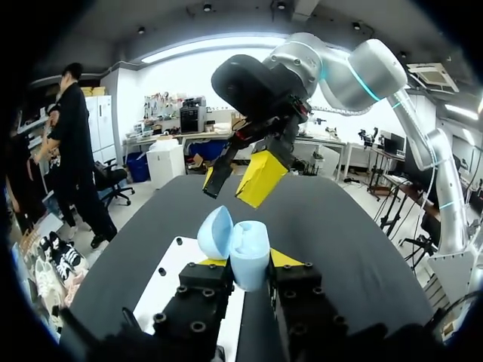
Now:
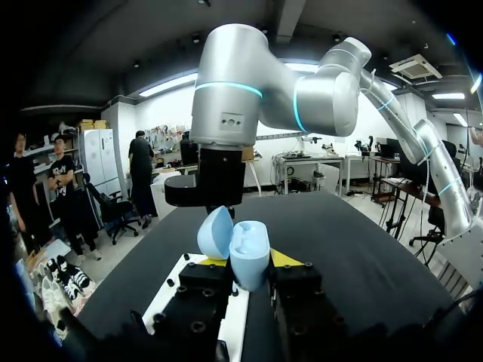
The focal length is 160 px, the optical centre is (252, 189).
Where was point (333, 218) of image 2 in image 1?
[334, 211]
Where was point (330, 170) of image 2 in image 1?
[330, 154]
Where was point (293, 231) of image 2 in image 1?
[293, 221]
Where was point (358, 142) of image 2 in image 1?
[363, 131]
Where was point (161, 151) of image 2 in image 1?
[159, 118]
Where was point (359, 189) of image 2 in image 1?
[356, 178]
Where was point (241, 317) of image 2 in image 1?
[237, 315]
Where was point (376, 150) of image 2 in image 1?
[379, 142]
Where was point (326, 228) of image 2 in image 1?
[326, 222]
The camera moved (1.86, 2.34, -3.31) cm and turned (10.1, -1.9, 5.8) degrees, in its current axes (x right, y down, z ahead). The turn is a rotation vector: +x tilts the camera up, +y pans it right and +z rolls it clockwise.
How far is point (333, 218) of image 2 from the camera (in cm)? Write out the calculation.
Same point in image 1: (334, 211)
Lens distortion: too large to triangulate
Depth by eye ≈ 42.8 cm
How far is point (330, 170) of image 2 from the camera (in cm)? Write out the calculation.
Same point in image 1: (330, 154)
Lens distortion: too large to triangulate
Depth by eye ≈ 251.8 cm
